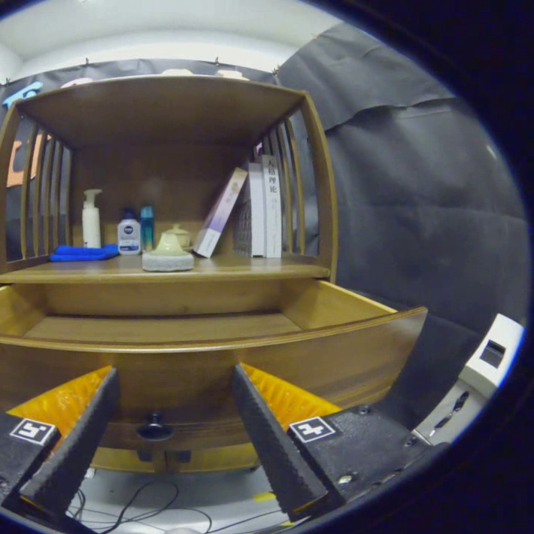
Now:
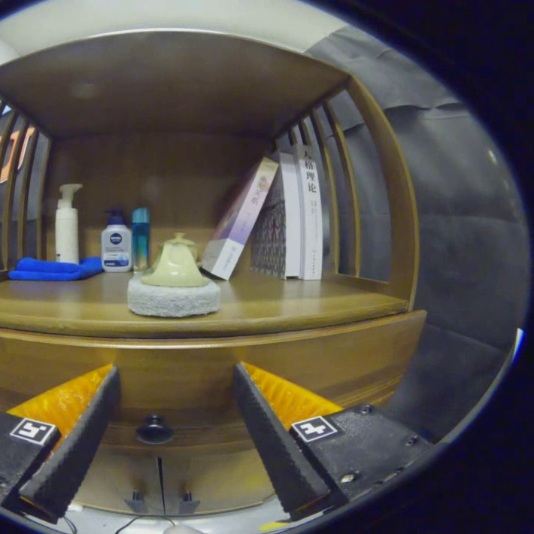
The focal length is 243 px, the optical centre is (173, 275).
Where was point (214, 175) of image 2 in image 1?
[203, 179]
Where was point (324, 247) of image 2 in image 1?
[282, 233]
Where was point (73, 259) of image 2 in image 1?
[97, 245]
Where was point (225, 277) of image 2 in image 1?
[207, 255]
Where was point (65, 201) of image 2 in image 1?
[89, 203]
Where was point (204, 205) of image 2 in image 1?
[195, 203]
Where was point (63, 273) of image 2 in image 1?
[92, 255]
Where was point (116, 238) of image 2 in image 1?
[129, 229]
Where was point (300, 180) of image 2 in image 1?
[264, 183]
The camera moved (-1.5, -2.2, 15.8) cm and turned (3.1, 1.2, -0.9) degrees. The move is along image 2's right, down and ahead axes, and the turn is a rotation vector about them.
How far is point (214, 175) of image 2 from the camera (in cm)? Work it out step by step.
In image 1: (203, 179)
Lens distortion: too large to triangulate
Depth by eye ≈ 47.8 cm
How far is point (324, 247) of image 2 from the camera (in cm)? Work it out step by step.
In image 1: (282, 233)
Lens distortion: too large to triangulate
Depth by eye ≈ 33.9 cm
